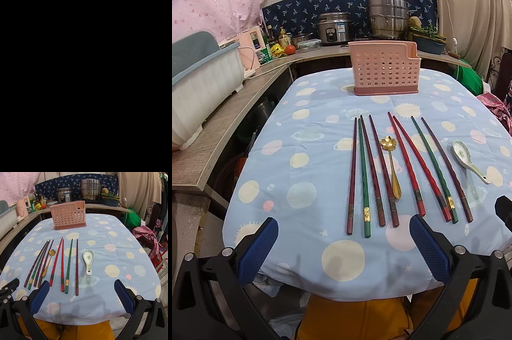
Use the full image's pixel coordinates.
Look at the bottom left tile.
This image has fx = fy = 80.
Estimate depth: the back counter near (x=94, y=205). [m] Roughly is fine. 0.78 m or so.
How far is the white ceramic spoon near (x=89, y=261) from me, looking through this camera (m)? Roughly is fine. The camera is 0.25 m from the white ceramic spoon near (x=89, y=261).
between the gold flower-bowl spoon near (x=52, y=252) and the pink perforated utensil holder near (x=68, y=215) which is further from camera The farther one is the pink perforated utensil holder.
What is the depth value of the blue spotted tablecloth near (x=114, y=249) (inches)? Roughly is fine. 11 in from the camera.
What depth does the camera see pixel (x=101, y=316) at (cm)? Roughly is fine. I'd estimate 14 cm.
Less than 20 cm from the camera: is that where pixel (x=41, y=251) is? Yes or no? no
